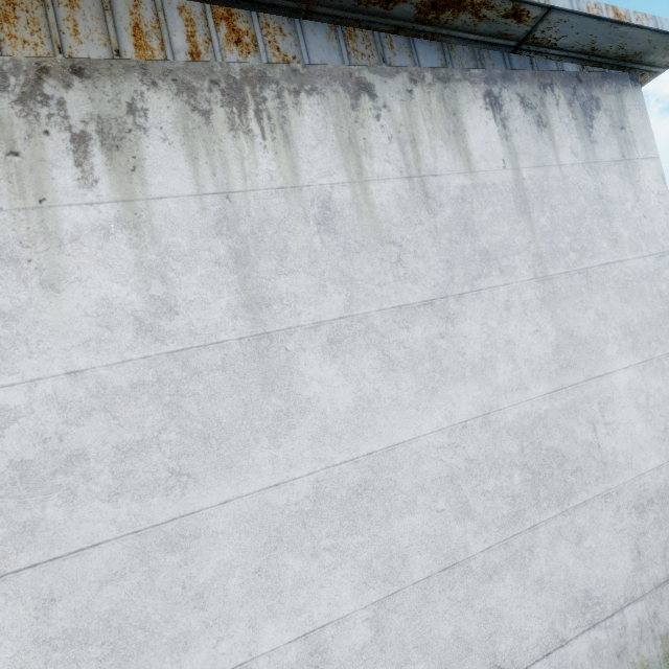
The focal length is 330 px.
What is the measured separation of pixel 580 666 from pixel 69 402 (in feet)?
19.3

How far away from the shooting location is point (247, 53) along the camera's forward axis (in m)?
3.35

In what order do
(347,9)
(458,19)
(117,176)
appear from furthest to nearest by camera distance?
(458,19)
(347,9)
(117,176)

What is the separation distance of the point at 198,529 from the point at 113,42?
14.4 feet

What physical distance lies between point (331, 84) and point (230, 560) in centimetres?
475

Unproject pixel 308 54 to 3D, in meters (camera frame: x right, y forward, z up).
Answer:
(-0.27, 3.54, 2.96)

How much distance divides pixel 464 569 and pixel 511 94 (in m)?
5.60

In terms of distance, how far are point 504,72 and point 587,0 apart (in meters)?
1.05

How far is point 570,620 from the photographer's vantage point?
12.3ft

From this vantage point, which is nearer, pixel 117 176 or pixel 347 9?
pixel 117 176

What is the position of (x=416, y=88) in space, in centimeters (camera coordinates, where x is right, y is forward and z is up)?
(95, 387, 285)

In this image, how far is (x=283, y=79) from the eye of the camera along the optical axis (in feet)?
11.3

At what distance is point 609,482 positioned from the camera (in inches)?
161

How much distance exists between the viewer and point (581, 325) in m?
4.20

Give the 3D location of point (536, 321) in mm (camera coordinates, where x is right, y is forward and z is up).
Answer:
(2426, 4012, 157)

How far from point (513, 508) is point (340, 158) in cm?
423

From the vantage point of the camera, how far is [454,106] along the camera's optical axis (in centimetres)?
399

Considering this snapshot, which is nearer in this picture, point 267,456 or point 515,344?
point 267,456

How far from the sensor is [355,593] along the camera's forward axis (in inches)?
123

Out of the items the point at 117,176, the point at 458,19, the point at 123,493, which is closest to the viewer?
the point at 123,493

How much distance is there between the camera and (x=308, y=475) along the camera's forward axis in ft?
10.2

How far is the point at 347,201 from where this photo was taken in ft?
11.5
